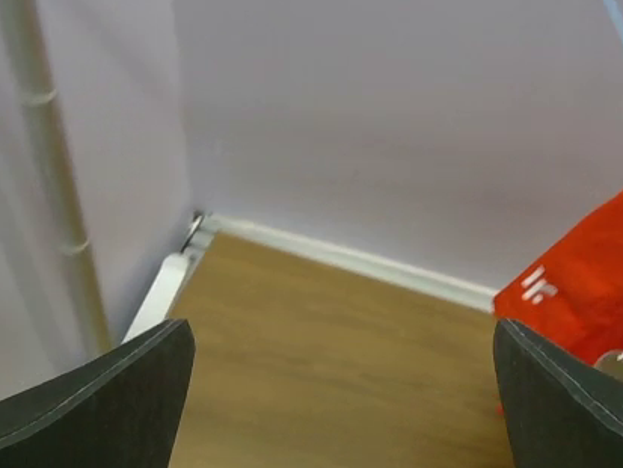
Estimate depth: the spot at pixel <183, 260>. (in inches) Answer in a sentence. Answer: It's 29.2 inches away.
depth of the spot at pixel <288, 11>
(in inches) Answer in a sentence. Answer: It's roughly 23.1 inches from the lens.
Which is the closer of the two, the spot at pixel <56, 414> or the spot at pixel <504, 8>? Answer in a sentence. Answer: The nearer one is the spot at pixel <56, 414>.
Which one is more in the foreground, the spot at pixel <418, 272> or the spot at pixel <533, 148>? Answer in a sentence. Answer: It looks like the spot at pixel <533, 148> is nearer.
